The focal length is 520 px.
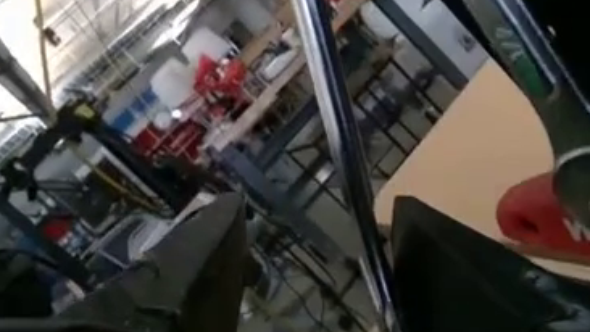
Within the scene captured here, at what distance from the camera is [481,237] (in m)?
0.083

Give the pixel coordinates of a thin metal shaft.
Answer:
[329,128]

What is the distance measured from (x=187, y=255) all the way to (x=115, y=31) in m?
5.070

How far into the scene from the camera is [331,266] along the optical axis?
2.776m

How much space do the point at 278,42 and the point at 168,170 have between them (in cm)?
163.7

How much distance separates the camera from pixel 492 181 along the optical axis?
756 millimetres

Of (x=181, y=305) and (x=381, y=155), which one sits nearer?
(x=181, y=305)

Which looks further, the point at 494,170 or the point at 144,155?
the point at 144,155

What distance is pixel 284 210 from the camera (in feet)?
8.762

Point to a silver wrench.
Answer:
(503,29)

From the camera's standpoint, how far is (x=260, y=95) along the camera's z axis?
252.4 centimetres

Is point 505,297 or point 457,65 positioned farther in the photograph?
point 457,65

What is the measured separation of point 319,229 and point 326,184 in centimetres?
27.4

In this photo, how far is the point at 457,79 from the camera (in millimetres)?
2855

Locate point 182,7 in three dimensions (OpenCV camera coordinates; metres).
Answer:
(-1.081, -1.530, 4.878)

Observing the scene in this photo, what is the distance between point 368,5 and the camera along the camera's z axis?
2850mm

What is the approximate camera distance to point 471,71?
9.498 feet

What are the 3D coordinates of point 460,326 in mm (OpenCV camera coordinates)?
(24, 24, 80)

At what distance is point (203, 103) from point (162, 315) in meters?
2.673
